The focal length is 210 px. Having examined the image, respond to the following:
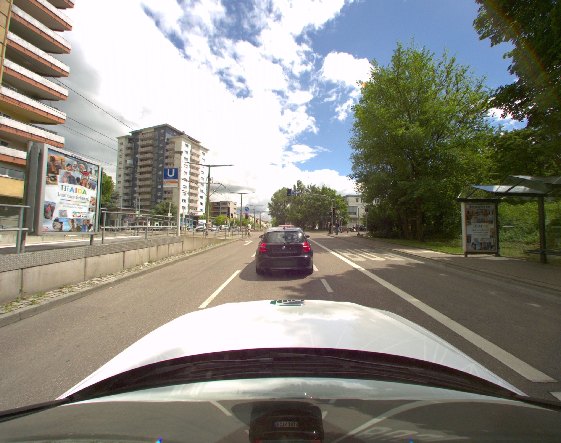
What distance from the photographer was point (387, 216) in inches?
820

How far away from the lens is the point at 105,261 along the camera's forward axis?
18.7 ft

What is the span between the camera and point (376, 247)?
1259 cm

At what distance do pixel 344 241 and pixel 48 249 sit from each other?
1694cm

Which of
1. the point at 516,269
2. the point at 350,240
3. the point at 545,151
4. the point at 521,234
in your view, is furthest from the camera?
the point at 350,240

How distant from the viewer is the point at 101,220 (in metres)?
5.71

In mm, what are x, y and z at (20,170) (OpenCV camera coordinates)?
(-26682, -5005, 21207)

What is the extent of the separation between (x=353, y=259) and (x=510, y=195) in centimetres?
571

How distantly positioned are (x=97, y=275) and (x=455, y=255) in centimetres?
1264

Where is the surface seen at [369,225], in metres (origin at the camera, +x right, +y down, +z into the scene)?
(8.81, 0.48, 21.71)

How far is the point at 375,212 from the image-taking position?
20.7 metres

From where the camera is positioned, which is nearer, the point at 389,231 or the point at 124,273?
the point at 124,273

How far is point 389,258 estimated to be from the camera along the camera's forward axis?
882cm

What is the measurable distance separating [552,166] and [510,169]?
5170mm

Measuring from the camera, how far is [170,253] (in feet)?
29.5

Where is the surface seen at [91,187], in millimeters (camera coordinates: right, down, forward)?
(-4890, -824, 5326)

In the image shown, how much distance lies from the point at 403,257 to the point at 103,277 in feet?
35.1

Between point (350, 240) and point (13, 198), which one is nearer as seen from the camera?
point (350, 240)

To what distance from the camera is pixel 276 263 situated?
220 inches

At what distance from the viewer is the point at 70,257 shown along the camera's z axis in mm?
4774

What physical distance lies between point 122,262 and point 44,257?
6.97ft

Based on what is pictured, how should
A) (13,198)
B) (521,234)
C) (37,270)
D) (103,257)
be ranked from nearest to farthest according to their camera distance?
(37,270)
(103,257)
(521,234)
(13,198)

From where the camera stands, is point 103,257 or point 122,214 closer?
point 103,257
